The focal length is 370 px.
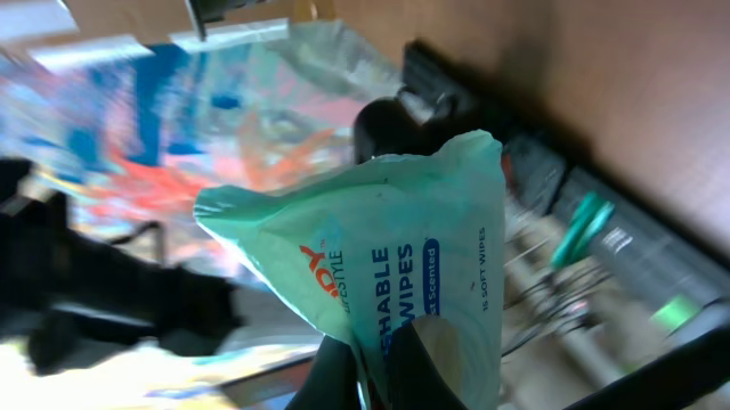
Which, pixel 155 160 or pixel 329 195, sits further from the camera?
pixel 155 160

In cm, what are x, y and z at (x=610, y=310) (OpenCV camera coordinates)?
(21.6, 9.3, 31.7)

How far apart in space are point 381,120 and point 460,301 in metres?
0.260

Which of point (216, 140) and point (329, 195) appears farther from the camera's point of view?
point (216, 140)

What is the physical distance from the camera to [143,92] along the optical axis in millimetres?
762

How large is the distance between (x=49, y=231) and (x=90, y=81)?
594 millimetres

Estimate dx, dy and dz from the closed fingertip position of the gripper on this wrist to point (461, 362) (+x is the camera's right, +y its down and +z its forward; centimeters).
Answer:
(2.7, 0.8, 0.3)

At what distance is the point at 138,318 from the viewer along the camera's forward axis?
31.7cm

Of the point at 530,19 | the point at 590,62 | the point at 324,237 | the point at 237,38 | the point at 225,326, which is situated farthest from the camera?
the point at 237,38

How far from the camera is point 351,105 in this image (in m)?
0.995

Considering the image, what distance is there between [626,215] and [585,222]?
30mm

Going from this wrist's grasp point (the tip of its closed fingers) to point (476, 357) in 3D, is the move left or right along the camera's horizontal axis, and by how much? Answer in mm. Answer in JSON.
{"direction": "right", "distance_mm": 32}

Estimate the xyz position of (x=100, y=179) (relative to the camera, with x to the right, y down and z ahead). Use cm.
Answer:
(-59.3, -5.5, 83.5)

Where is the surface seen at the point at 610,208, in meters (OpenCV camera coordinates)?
(0.189, 0.004, 0.278)

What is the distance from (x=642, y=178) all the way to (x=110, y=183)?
0.981m

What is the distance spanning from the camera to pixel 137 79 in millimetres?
743

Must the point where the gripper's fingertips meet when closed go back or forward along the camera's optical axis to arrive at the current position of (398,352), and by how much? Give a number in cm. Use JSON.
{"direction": "back", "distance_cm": 2.6}

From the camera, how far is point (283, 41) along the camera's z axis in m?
0.818

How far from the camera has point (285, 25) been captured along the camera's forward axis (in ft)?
2.581

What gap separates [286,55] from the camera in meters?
0.839

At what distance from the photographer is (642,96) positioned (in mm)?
253

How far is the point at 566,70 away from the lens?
0.995ft

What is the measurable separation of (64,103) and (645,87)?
0.912 m

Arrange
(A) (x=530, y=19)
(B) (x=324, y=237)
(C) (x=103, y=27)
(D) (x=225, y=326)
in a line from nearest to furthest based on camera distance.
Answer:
1. (B) (x=324, y=237)
2. (A) (x=530, y=19)
3. (D) (x=225, y=326)
4. (C) (x=103, y=27)

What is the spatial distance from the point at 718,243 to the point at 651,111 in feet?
0.311

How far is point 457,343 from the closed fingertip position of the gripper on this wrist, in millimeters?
26
